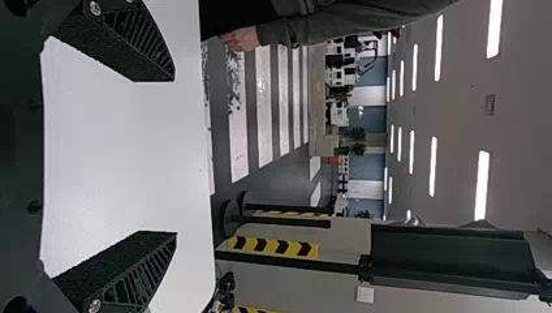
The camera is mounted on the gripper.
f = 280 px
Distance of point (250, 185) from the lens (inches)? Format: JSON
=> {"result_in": 118.4}
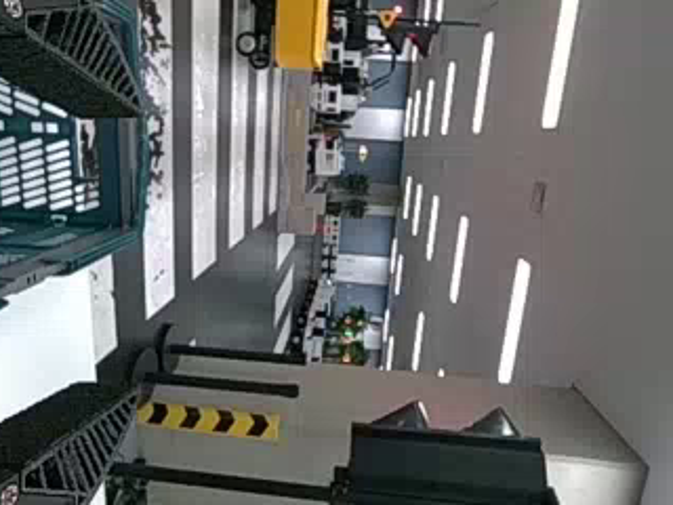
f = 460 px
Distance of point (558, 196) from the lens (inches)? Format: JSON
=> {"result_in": 142.6}
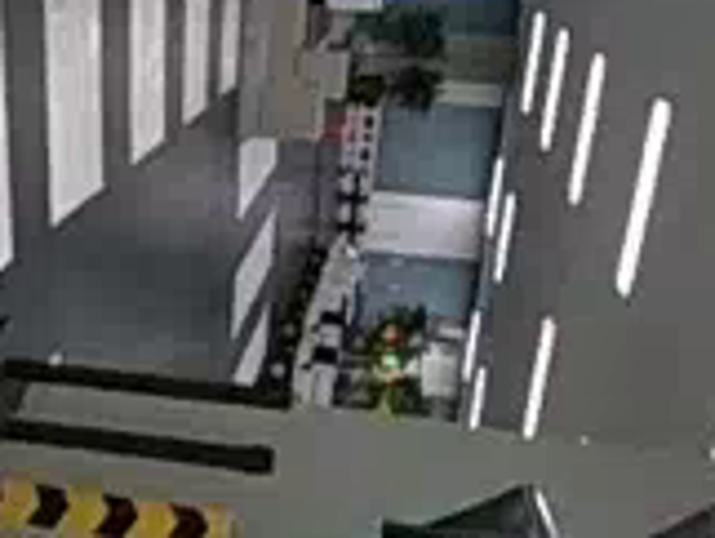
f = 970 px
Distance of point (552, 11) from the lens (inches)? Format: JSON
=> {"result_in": 440.6}
